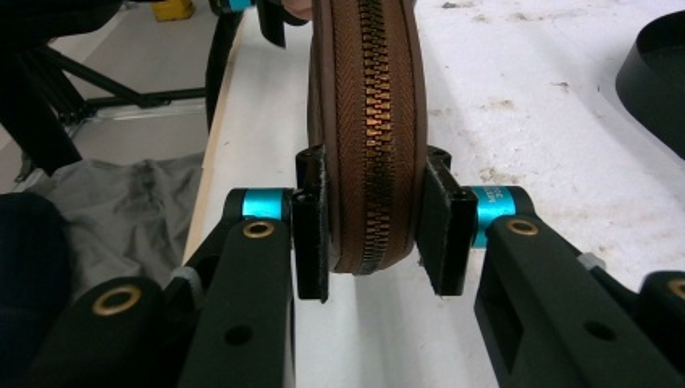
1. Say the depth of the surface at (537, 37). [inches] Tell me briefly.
About 12.2 in from the camera.
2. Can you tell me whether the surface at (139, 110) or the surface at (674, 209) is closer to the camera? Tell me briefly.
The surface at (674, 209) is closest.
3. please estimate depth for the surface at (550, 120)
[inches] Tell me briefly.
9.3 in.
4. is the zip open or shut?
the zip looks shut.
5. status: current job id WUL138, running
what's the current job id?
the current job id is WUL138.
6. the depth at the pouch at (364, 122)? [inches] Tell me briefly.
That's 3.7 in.
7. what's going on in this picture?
a black gripper with bright blue bands is holding a brown zipped pouch on edge over a scuffed white tabletop, with part of a round black object off to the right.
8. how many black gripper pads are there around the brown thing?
there are two black gripper pads, one on each side.
